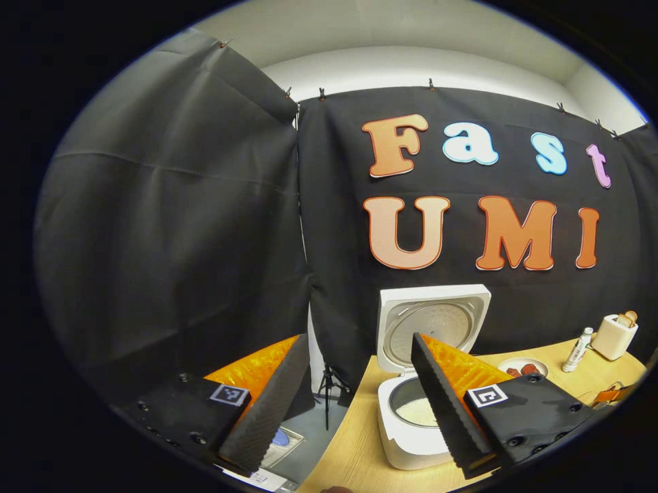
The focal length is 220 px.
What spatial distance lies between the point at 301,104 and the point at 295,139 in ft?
0.890

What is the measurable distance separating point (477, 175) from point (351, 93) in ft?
2.607

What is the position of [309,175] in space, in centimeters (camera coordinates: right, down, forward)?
(-9.8, -37.2, 96.9)

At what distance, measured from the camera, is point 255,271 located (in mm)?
691

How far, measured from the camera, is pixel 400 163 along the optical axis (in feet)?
2.627

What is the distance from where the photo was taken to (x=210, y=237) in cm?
50.7

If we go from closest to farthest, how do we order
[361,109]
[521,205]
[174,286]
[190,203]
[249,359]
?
1. [249,359]
2. [174,286]
3. [190,203]
4. [521,205]
5. [361,109]

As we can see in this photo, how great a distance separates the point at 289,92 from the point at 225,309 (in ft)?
3.839

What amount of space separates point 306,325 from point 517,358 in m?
0.917

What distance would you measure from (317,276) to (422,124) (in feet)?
2.996

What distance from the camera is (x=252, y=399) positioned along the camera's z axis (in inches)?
2.77

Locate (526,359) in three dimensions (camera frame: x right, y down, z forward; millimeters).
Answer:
(681, 472, 433)

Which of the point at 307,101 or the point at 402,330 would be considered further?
the point at 307,101

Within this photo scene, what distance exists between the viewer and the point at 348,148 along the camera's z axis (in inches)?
35.69

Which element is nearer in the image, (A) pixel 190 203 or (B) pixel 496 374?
(B) pixel 496 374

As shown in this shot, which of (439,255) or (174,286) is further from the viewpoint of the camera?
(439,255)

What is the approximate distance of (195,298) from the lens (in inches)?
17.63

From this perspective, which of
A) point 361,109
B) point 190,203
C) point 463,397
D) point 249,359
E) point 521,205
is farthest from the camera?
point 361,109

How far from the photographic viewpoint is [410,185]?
794 millimetres

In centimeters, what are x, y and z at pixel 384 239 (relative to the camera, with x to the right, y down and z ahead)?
(22.2, -3.0, 85.4)

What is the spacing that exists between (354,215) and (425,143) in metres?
0.473

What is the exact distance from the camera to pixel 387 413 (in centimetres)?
30.0

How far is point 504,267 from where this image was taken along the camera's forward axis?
62.9cm
